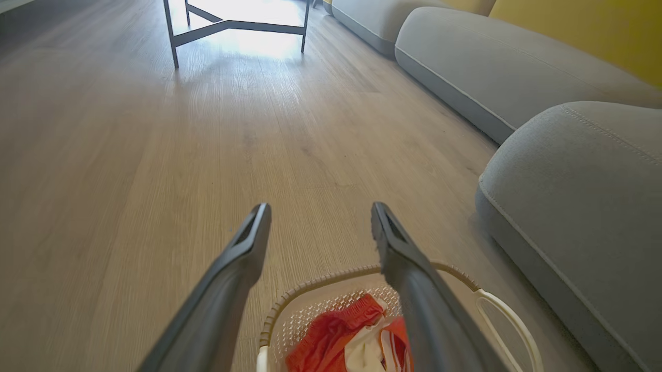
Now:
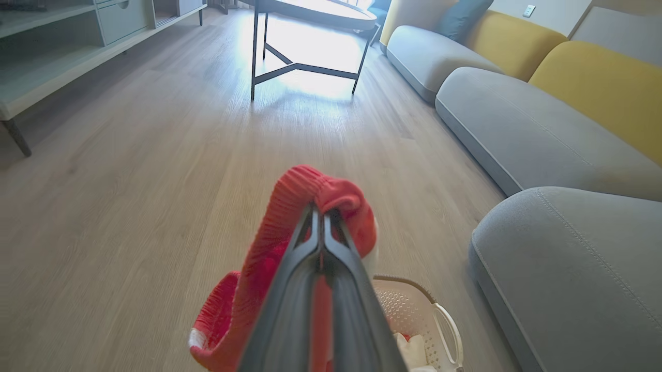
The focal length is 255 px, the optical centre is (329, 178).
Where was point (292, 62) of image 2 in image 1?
[223, 19]
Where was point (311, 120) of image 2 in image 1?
[257, 83]
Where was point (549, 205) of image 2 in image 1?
[587, 119]
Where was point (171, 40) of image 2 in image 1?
[66, 13]
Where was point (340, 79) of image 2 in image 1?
[284, 37]
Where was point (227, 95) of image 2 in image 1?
[142, 65]
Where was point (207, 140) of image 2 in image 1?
[114, 120]
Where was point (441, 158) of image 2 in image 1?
[414, 109]
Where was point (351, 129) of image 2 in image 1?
[308, 88]
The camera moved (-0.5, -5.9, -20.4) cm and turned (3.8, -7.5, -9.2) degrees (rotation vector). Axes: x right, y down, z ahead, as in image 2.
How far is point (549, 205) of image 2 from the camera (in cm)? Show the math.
In image 1: (587, 119)
Lens distortion: too large to triangulate
Depth: about 55.1 cm
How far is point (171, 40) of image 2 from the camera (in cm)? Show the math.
In image 1: (66, 13)
Lens distortion: too large to triangulate
Depth: about 178.1 cm
